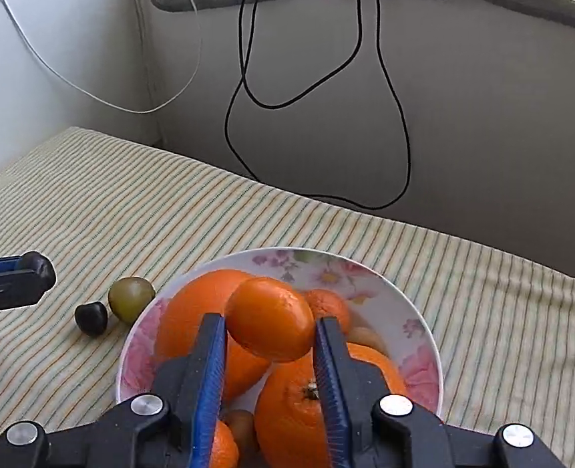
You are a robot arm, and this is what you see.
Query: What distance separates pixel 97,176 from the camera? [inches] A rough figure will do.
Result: 16 in
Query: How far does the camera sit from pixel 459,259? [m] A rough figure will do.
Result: 0.30 m
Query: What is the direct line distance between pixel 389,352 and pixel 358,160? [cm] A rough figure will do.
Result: 35 cm
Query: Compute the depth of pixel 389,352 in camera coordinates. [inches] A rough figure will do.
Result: 9 in
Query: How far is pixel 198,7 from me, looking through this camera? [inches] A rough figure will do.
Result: 19 in
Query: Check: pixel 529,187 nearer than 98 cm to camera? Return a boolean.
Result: True
